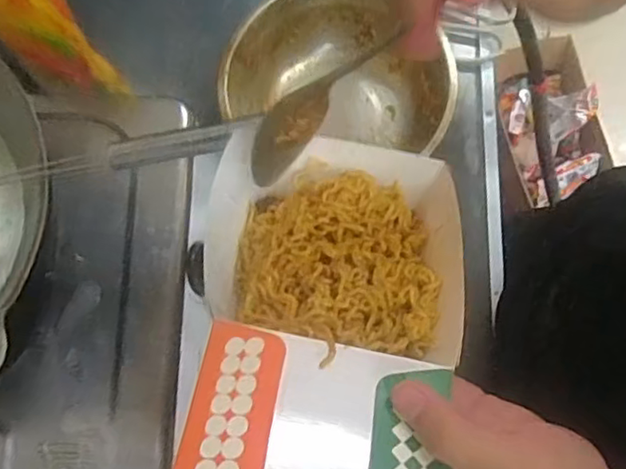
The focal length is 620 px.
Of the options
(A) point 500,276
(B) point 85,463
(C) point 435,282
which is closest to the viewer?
(C) point 435,282

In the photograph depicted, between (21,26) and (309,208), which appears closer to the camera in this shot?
(309,208)

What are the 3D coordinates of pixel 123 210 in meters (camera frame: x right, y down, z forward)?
(-0.150, -0.018, 0.514)

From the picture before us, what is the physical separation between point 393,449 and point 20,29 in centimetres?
44.9

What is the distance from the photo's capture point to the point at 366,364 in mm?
264

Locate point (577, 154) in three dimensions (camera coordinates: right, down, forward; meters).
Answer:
(0.557, -0.166, 1.270)

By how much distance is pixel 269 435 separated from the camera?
0.228 meters

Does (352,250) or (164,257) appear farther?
(164,257)

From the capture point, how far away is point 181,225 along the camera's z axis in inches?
20.07

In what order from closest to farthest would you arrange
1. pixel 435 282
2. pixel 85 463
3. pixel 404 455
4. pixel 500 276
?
pixel 404 455
pixel 435 282
pixel 85 463
pixel 500 276

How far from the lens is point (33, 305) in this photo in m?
0.497

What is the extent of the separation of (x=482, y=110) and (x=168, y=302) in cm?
36.3

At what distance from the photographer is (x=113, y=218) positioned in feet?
1.684

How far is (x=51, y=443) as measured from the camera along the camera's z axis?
18.66 inches

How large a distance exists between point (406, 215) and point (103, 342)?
0.292 metres

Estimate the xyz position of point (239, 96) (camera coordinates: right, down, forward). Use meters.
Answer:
(-0.066, -0.127, 0.595)

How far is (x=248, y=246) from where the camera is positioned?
0.323m

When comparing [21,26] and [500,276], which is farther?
[500,276]

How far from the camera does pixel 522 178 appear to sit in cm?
129.8

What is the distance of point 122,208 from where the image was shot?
514 mm

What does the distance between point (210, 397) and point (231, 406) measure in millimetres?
10

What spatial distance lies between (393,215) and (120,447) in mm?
301

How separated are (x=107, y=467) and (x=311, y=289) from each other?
0.276 meters
